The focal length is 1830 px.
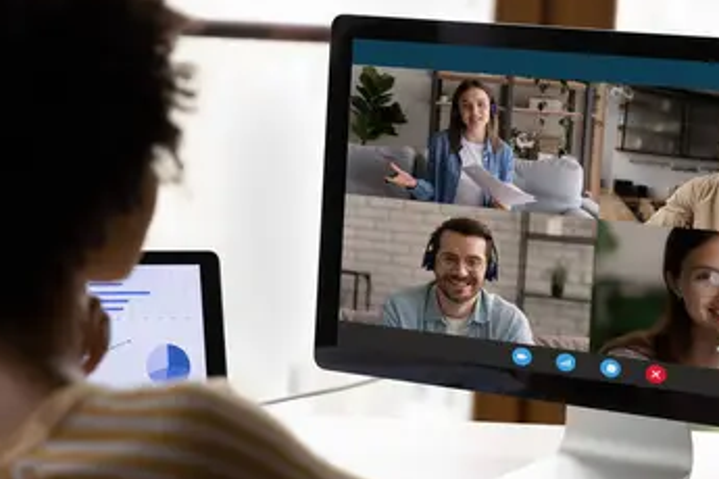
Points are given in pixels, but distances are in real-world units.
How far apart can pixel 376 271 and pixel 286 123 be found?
0.80m

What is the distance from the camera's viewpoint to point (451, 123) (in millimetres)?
1905

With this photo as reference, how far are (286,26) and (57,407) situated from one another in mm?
1587

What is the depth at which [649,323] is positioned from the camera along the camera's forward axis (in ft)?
6.04

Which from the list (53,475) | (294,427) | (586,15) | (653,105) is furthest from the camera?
(586,15)

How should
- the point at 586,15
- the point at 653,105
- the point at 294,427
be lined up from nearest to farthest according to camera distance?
the point at 653,105 → the point at 294,427 → the point at 586,15

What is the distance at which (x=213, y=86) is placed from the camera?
2.72m

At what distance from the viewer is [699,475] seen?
2001 millimetres

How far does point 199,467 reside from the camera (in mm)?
1138

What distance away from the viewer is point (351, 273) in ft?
6.47

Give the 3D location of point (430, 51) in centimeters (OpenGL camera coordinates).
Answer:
(7, 20, -190)

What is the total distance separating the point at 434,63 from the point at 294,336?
0.93 m

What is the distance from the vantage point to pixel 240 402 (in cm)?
116

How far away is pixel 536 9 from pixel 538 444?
78cm

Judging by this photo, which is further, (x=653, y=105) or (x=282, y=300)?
(x=282, y=300)

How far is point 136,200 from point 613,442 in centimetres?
87

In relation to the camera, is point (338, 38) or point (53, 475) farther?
point (338, 38)

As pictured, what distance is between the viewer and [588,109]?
6.04 feet

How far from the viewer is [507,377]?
1.91 meters

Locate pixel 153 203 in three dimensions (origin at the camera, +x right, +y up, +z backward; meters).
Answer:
(-0.14, 0.03, -1.28)

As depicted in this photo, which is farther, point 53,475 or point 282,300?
point 282,300

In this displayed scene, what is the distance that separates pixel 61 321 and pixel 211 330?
857 millimetres

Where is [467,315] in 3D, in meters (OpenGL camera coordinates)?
(0.11, -0.08, -1.92)
